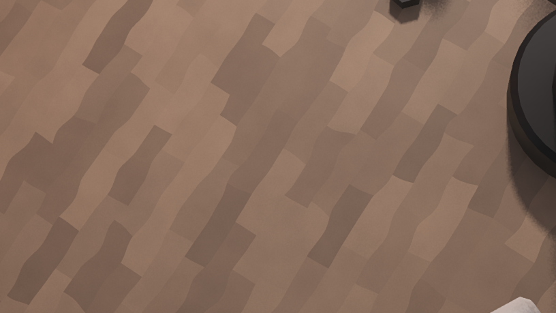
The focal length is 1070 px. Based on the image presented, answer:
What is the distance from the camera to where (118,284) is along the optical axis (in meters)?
0.665

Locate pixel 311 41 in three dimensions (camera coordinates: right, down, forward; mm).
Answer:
(22, -75, 695)

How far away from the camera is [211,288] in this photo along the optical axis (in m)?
0.657

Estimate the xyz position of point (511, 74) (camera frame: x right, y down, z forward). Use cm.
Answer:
(14.0, -4.9, 63.9)

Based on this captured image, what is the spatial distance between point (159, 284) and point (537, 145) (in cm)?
24.4

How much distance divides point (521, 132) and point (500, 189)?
1.55 inches

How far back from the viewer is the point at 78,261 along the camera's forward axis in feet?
2.206

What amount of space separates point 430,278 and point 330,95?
13.3cm

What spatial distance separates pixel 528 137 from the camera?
62.7 centimetres

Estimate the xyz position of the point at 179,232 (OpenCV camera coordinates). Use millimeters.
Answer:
(-62, 48, 669)

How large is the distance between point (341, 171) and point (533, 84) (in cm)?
12.8

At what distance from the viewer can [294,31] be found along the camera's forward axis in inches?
27.49

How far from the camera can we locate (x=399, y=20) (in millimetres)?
691

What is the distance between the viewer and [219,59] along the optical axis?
69.9 cm

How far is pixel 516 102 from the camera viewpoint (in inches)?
24.87

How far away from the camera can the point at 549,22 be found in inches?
25.25
